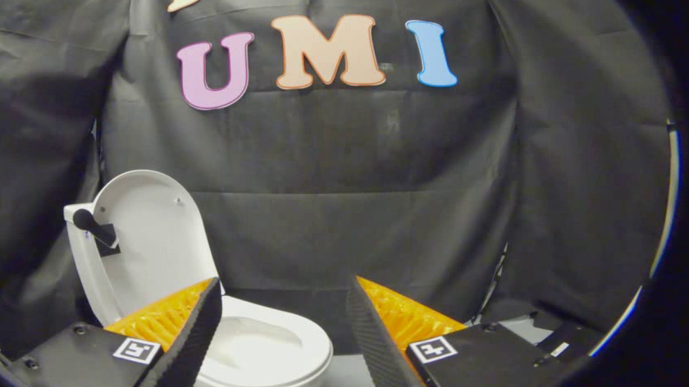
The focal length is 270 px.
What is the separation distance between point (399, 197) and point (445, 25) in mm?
758

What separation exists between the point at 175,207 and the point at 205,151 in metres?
0.295

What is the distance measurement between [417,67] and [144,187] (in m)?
0.889

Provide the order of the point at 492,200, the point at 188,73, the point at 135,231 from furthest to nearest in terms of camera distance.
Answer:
the point at 492,200, the point at 188,73, the point at 135,231

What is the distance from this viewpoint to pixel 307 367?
36.3cm

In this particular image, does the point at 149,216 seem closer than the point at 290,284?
Yes

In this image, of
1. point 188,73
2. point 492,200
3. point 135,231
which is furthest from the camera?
point 492,200

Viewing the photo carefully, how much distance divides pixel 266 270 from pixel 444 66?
1001 millimetres

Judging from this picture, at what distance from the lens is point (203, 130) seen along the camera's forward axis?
0.782 meters

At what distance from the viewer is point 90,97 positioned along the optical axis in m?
0.570

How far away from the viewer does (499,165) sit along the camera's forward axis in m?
0.871

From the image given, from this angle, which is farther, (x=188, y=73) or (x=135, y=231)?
(x=188, y=73)

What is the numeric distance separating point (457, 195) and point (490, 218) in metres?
0.177

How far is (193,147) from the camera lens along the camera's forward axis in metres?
0.786

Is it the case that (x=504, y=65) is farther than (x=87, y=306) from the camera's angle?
Yes

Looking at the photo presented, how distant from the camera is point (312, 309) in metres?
0.875

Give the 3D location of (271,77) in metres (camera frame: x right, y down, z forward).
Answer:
(-0.214, -0.417, 0.745)

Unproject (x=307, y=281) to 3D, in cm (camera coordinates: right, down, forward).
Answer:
(-11.3, 34.6, 86.6)

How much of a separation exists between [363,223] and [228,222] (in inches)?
17.66

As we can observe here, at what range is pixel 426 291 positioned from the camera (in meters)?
0.896

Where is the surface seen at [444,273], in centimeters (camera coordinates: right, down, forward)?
(37.1, 32.9, 89.1)

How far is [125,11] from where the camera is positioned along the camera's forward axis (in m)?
0.567

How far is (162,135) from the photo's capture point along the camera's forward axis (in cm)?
76.1
